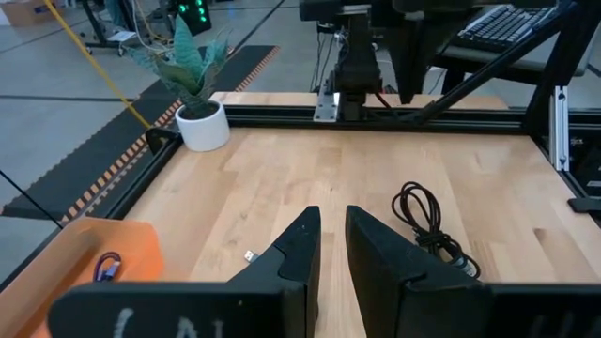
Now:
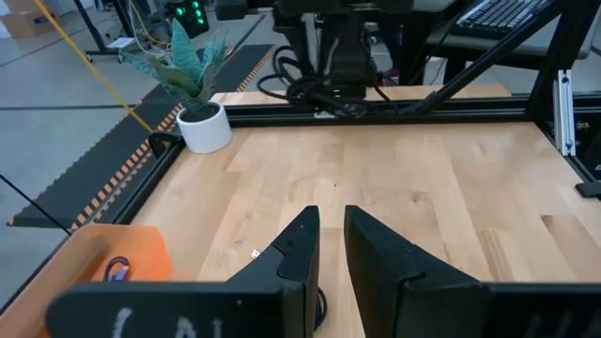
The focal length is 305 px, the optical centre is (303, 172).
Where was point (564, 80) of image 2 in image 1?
[561, 96]
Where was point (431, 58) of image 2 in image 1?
[431, 68]
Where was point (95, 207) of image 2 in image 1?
[87, 200]
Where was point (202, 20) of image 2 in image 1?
[205, 18]
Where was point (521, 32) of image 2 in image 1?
[520, 47]
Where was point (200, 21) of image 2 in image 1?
[203, 19]
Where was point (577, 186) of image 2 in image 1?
[569, 201]
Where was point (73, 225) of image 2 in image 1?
[64, 218]
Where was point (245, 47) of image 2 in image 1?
[246, 47]
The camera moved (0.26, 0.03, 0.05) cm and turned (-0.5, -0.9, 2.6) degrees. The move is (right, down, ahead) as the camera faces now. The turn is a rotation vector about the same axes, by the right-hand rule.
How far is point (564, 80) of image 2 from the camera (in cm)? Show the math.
In image 1: (561, 96)
Lens distortion: small
Corrected for the turn = (561, 96) rotated by (0.5, 0.9, -2.6) degrees = (566, 80)
Disparity in x = 566 - 564 = 2 px, too small to triangulate
Estimated depth ≈ 54.4 cm
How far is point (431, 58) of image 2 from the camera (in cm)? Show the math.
In image 1: (431, 68)
Lens distortion: small
Corrected for the turn = (431, 68) rotated by (0.5, 0.9, -2.6) degrees = (432, 58)
Disparity in x = 432 - 431 = 1 px, too small to triangulate
Estimated depth ≈ 89.1 cm
